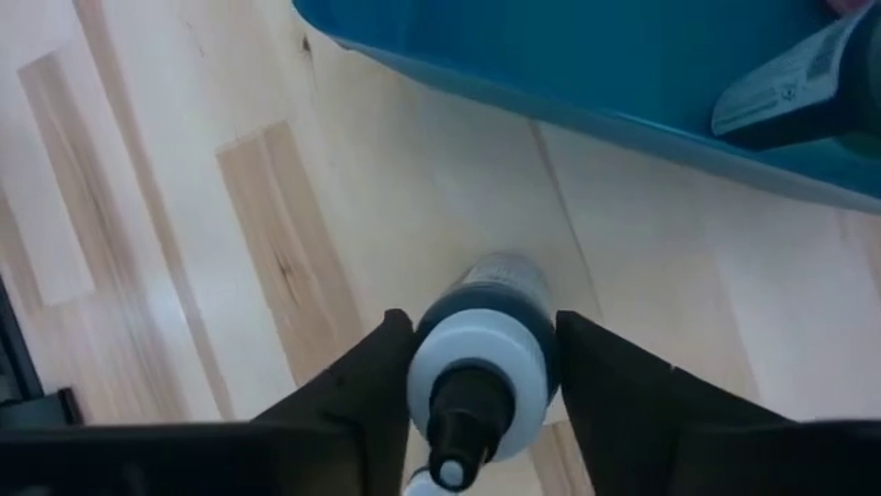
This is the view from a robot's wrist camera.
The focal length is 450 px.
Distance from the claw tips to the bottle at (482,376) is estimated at 0.030 metres.
